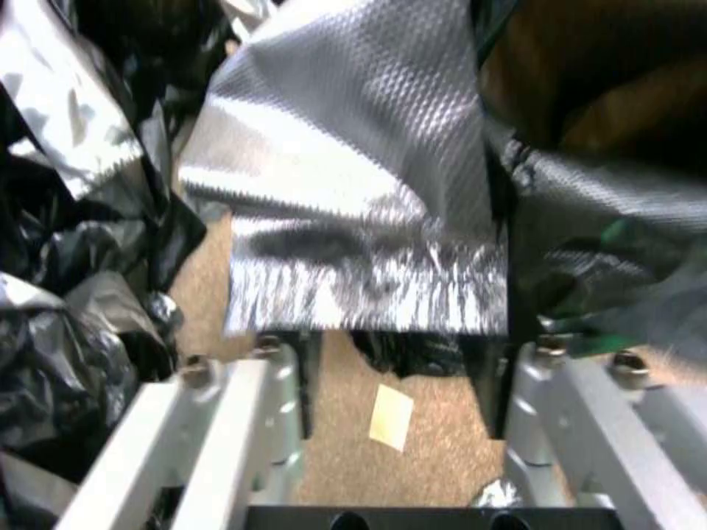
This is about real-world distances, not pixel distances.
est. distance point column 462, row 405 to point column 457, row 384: 1.5 cm.
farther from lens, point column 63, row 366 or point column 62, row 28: Point column 62, row 28.
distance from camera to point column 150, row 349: 32.2 cm.
